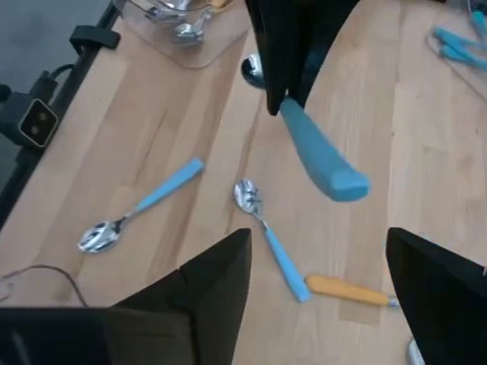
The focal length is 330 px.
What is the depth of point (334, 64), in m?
0.49
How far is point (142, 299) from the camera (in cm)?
6.1
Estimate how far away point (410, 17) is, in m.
0.56
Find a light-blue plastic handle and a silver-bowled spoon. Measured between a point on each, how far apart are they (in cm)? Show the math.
Light-blue plastic handle: pixel (342, 183), depth ≈ 10.6 cm
Silver-bowled spoon: pixel (98, 238), depth ≈ 34.3 cm
Difference in the image plane ≈ 22.3 cm
Depth difference = 34.3 − 10.6 = 23.7 cm
Total distance = √(difference in the image plane² + depth difference²) = √(22.3² + 23.7²) = 32.5 cm
